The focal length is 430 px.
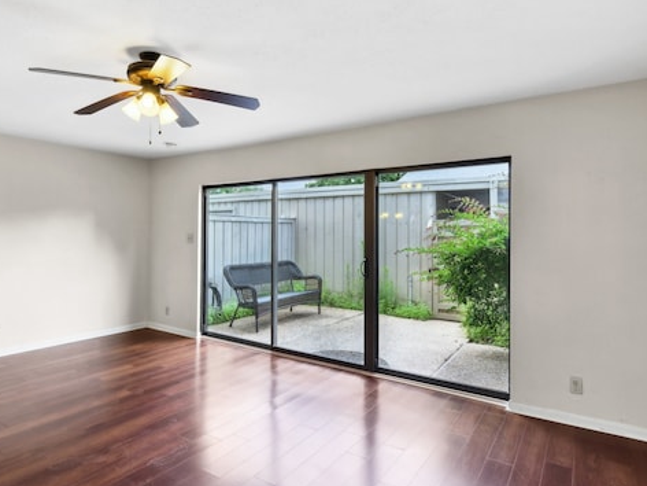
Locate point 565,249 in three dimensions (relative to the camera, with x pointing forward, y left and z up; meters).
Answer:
(3.23, -1.72, -0.04)

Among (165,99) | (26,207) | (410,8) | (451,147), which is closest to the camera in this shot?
(410,8)

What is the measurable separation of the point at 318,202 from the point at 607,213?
8.24 feet

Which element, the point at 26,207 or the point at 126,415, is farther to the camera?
the point at 26,207

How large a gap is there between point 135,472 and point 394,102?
3.06 metres

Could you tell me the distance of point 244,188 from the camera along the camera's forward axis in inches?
202

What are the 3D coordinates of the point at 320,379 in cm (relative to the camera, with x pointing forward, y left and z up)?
(393, 4, -124)

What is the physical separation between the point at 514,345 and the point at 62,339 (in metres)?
4.76

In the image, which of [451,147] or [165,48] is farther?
[451,147]

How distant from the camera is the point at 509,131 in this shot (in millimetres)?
3448

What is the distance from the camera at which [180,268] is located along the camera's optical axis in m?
5.52

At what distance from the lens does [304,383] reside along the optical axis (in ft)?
12.5

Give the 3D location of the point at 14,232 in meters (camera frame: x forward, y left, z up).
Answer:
(4.38, 3.38, 0.11)

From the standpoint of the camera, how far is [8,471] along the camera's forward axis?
2246mm

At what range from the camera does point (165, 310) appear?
5674 mm

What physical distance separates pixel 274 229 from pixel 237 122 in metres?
1.38

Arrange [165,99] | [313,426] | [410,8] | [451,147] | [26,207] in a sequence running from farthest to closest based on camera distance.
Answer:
[26,207] > [451,147] > [313,426] > [165,99] > [410,8]

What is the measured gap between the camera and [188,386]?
143 inches

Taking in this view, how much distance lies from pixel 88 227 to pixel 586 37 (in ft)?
17.0

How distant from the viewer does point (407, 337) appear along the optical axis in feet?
13.7

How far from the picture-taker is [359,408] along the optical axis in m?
3.32

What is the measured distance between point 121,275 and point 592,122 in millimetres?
5286

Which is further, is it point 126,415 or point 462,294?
point 462,294
